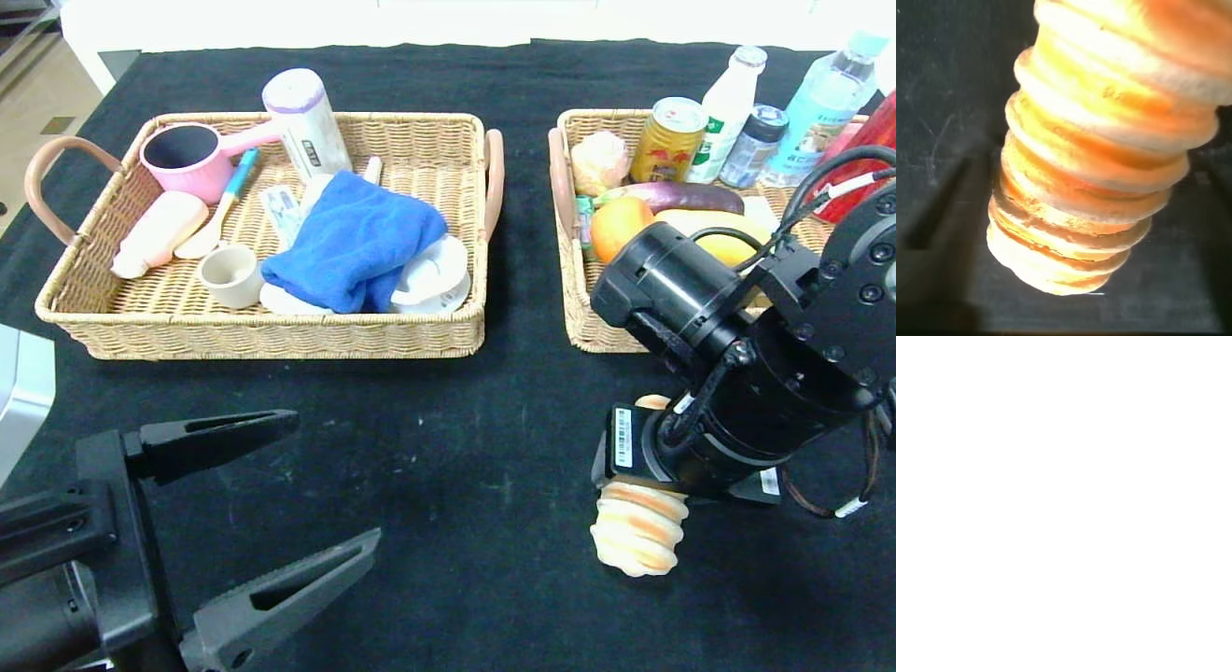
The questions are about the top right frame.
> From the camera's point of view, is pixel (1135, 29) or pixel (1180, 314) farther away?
pixel (1180, 314)
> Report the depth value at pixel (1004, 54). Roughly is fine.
4 in
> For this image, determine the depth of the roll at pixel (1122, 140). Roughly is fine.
3 in
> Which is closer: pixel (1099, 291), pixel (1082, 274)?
pixel (1082, 274)
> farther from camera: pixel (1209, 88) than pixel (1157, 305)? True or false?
false
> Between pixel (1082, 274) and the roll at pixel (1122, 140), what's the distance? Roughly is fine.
2 in
